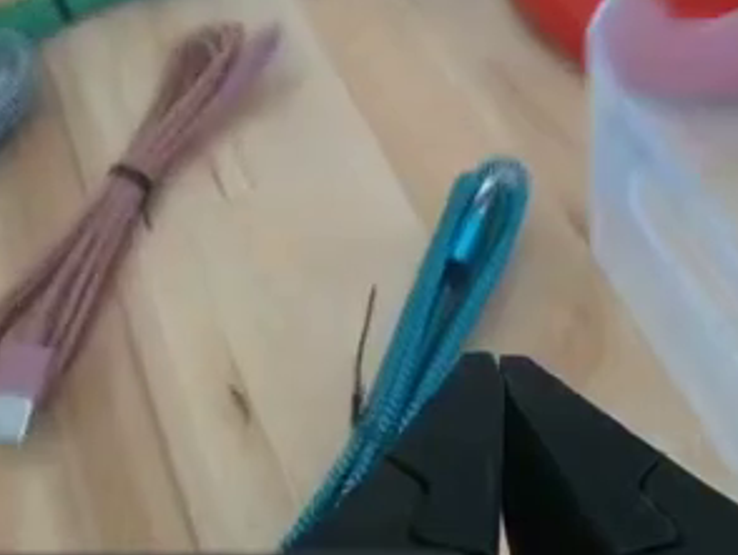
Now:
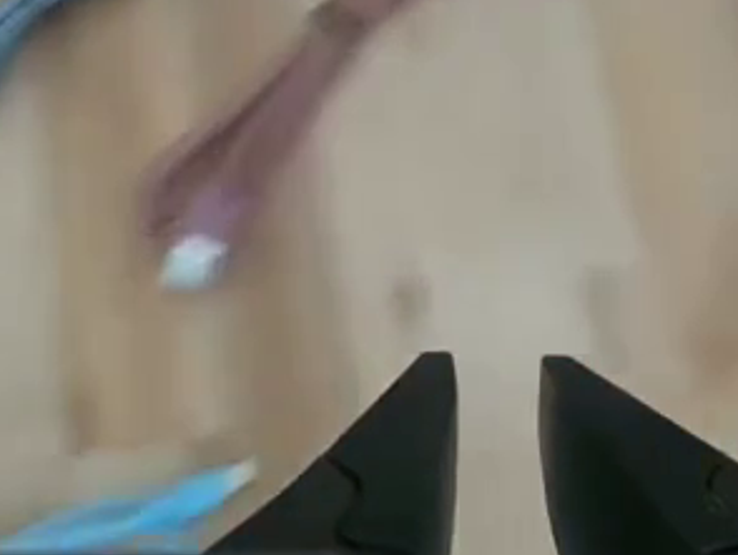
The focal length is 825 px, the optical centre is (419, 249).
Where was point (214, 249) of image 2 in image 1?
[29, 399]
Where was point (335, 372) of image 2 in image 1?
[175, 495]
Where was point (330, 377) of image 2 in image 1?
[164, 493]
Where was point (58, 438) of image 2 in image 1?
out of view
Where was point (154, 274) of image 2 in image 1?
out of view
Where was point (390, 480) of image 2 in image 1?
on the gripper
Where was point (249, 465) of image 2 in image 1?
out of view
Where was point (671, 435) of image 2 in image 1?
on the gripper
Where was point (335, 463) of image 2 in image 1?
on the gripper
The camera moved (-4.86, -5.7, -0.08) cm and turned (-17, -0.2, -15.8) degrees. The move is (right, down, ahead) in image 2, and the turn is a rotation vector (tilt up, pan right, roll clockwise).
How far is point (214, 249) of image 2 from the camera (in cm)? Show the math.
Same point in image 1: (29, 399)
Lens distortion: small
With the camera's turn undone = (29, 399) rotated by (17, 0.2, 15.8) degrees = (36, 43)
Disparity in y = 43 − 249 = -206 px
Pixels from centre = 43 − 249 = -206 px
Depth = (focal length × move down − pixels from centre × move ahead) ÷ disparity = (825 × (-5.7) − (-206) × (-0.08)) ÷ (-206) = (-4702.5 − 16.48) ÷ (-206) = -4718.98 ÷ (-206) = 22.9 cm
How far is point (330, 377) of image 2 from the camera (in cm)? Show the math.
Same point in image 1: (164, 493)
Lens distortion: small
With the camera's turn undone = (164, 493) rotated by (17, 0.2, 15.8) degrees = (152, 169)
Disparity in y = 169 − 377 = -208 px
Pixels from centre = 169 − 249 = -80 px
Depth = (focal length × move down − pixels from centre × move ahead) ÷ disparity = (825 × (-5.7) − (-80) × (-0.08)) ÷ (-208) = (-4702.5 − 6.4) ÷ (-208) = -4708.9 ÷ (-208) = 22.6 cm
